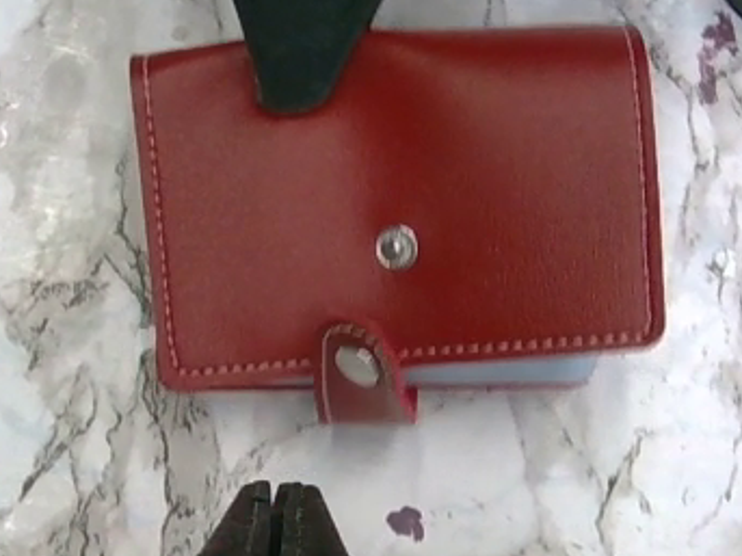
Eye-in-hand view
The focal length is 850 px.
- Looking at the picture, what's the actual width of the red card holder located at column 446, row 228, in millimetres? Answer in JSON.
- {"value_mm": 104}
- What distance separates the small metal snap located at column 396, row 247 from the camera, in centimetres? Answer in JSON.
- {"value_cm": 17.4}
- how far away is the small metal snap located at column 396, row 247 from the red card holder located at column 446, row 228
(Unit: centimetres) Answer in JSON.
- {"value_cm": 1.1}
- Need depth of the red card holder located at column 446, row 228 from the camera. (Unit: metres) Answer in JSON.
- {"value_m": 0.173}
